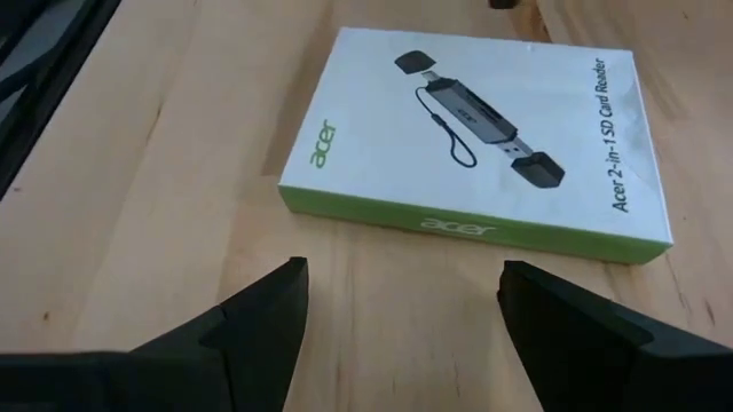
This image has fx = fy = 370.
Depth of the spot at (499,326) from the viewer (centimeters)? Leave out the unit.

10.6

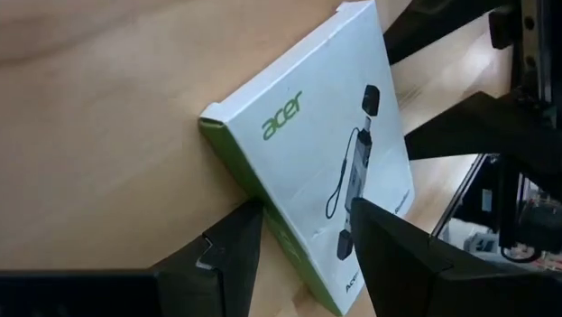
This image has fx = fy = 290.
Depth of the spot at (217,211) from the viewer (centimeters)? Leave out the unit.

10.2

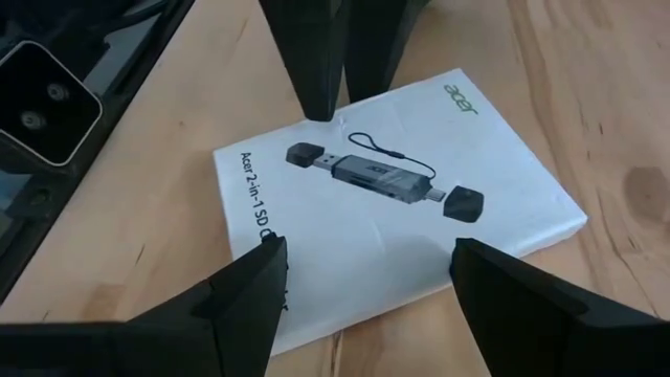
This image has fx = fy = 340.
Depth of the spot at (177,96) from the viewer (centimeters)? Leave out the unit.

18.6

